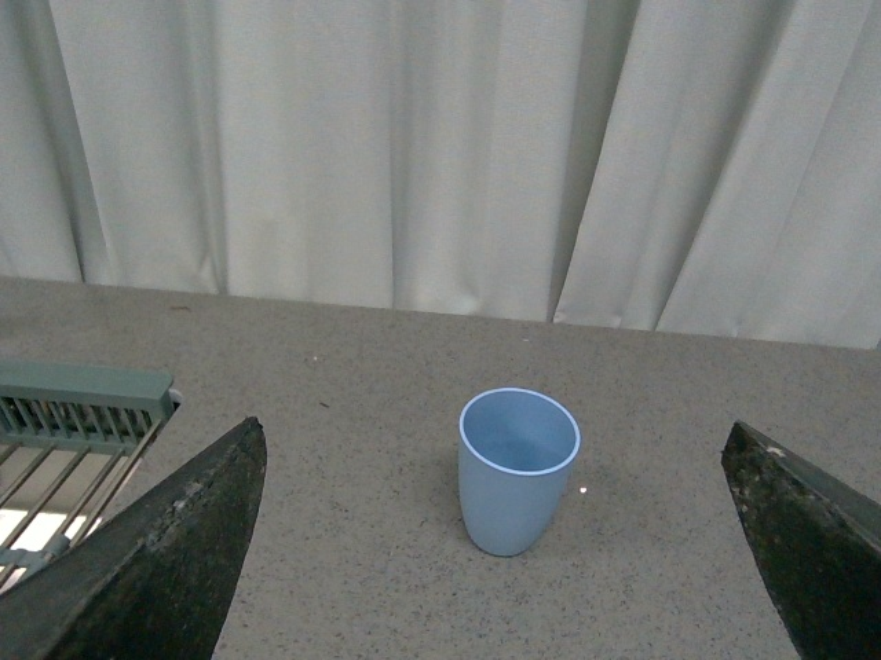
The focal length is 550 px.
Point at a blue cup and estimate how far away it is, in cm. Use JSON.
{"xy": [518, 436], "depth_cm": 40.9}
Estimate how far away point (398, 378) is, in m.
0.563
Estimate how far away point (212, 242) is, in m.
0.671
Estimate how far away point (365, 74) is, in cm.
53.0
